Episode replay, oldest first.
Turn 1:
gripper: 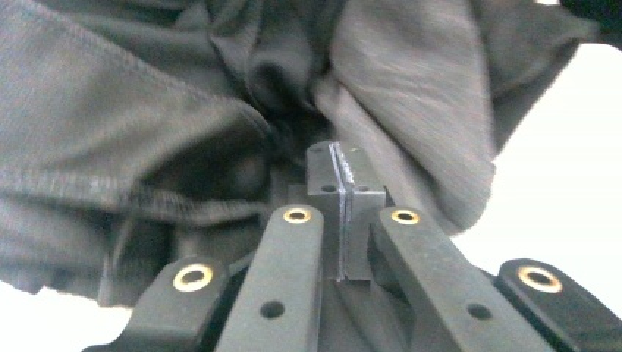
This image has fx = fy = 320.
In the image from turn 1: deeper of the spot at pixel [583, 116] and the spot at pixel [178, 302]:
the spot at pixel [583, 116]
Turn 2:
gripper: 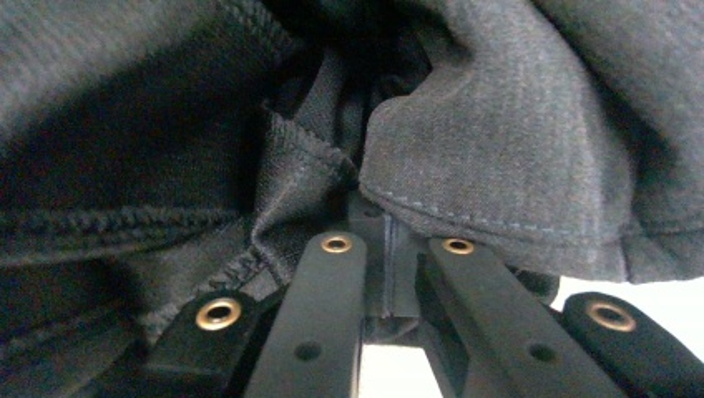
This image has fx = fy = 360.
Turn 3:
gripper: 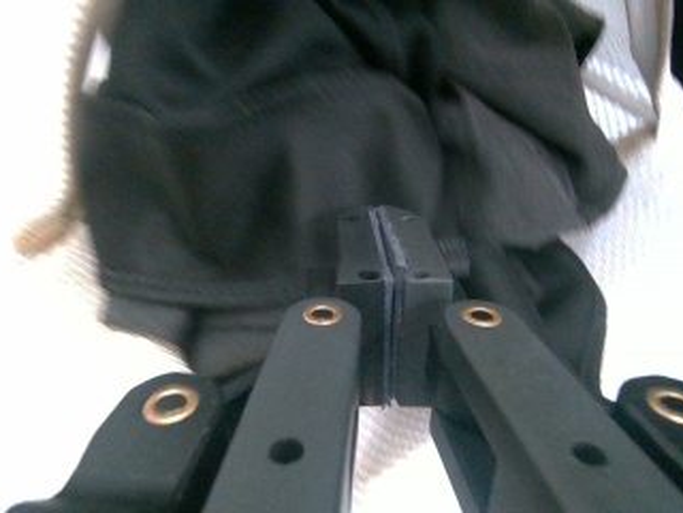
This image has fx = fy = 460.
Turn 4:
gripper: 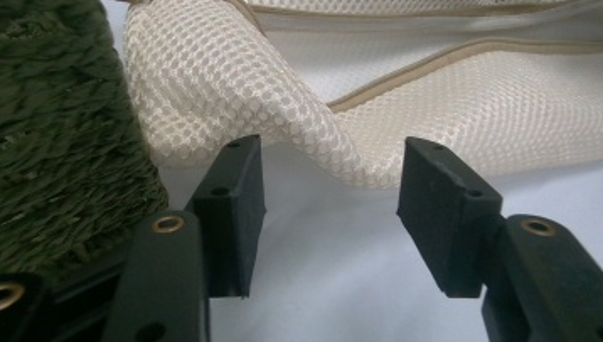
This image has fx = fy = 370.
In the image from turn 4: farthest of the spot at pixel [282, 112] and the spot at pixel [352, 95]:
the spot at pixel [352, 95]
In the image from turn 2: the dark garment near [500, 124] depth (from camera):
8 cm
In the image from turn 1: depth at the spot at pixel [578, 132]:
28 cm
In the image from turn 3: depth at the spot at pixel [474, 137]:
18 cm
